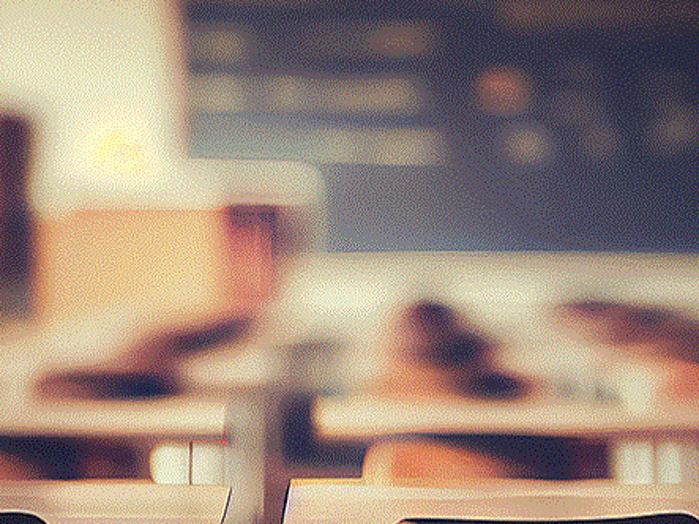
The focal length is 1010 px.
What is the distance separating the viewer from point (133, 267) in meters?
4.42

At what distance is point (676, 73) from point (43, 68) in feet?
13.7

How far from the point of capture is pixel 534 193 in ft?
21.6

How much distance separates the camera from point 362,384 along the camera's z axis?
2.90 meters

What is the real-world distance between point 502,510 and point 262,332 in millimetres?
3072

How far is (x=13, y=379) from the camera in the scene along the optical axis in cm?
297

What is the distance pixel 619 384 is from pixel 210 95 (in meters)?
4.26

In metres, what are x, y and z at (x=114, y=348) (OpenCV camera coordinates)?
(-0.83, 0.30, 3.57)

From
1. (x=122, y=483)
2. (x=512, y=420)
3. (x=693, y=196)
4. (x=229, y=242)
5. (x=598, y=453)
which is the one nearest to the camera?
(x=122, y=483)

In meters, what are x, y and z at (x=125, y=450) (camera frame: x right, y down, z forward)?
(-0.52, 0.44, 2.35)

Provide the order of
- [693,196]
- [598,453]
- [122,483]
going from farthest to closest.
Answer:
[693,196], [598,453], [122,483]

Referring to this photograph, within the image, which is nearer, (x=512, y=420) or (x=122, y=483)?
(x=122, y=483)

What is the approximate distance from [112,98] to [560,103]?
9.76 feet

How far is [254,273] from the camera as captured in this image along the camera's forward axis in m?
4.55

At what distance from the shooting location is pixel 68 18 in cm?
685

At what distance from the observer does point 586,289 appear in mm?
6539

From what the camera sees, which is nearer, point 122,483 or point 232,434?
point 122,483

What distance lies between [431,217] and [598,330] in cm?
162

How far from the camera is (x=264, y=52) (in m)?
6.56

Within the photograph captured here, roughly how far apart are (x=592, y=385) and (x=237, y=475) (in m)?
1.35

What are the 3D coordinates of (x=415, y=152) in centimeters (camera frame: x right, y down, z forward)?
(43, -72, 658)

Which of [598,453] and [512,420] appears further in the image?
[598,453]

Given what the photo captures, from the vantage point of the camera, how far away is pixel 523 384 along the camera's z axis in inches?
112
